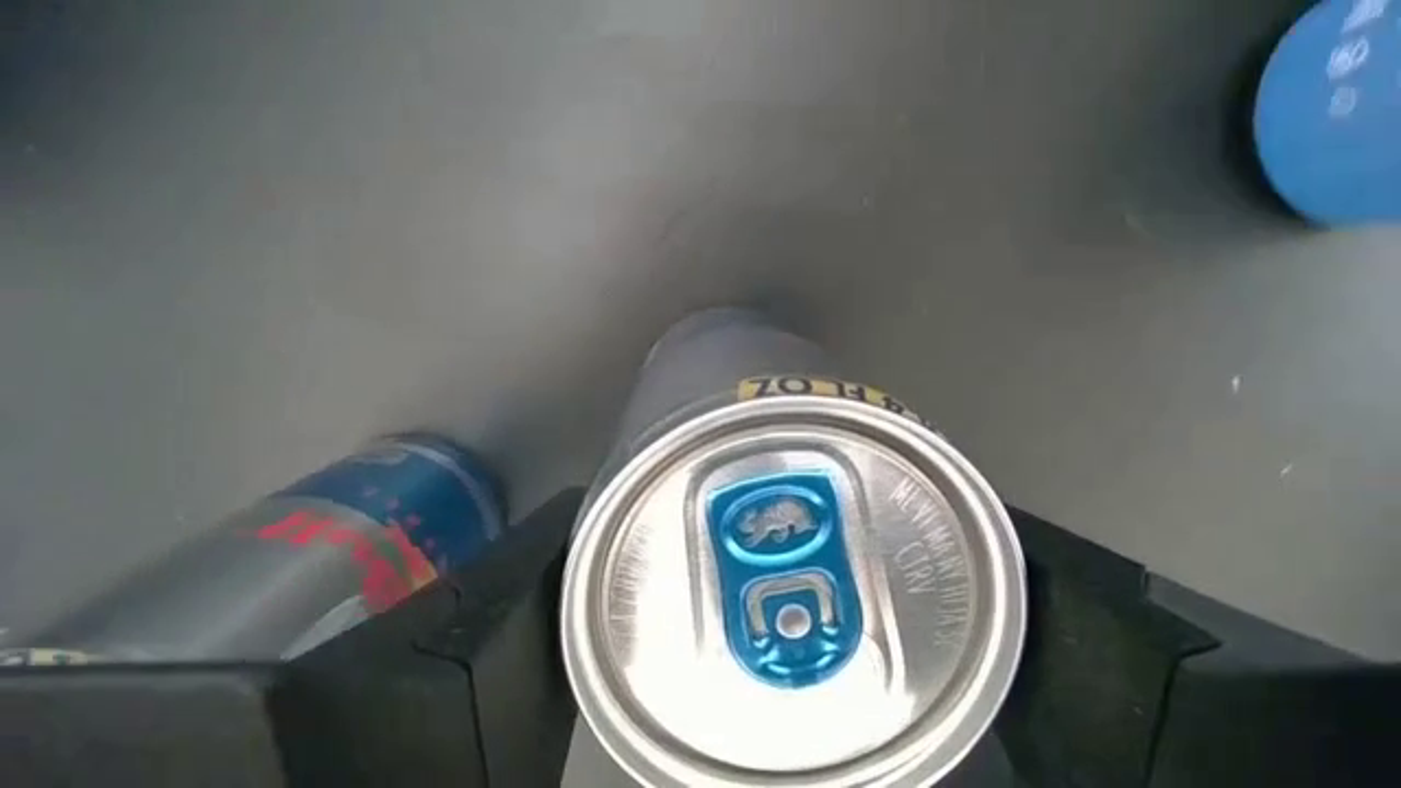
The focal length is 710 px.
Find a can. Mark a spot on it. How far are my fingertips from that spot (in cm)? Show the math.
Where the fingertips would meet: at (772, 525), depth ≈ 11.0 cm
Can: at (795, 600), depth ≈ 7.5 cm
Ahead = object depth − fingertip depth = 7.5 − 11.0 = -3.5 cm
Right of the fingertips ≈ -0.1 cm
Down from the fingertips ≈ 0.2 cm
Distance = √(ahead² + right² + down²) = √((-3.5)² + (-0.1)² + 0.2²) = 3.5 cm
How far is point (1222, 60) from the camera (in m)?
0.201
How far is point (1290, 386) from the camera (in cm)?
21.9
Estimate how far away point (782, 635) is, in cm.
7.5
